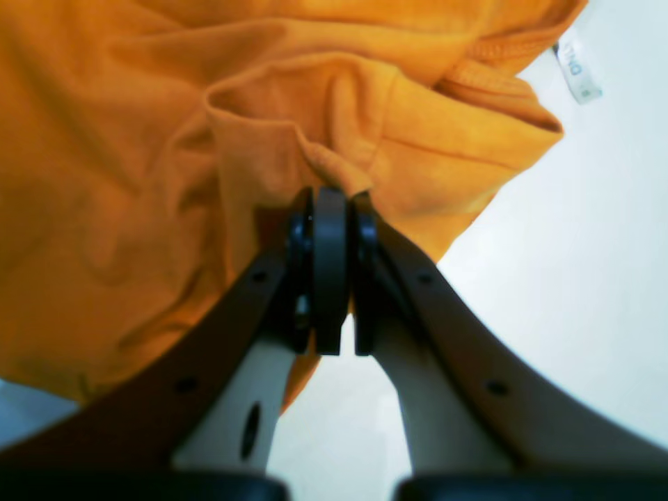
additional distance the white tag located at <577, 70> beyond the surface at <254, 88> (meters) ... 0.027
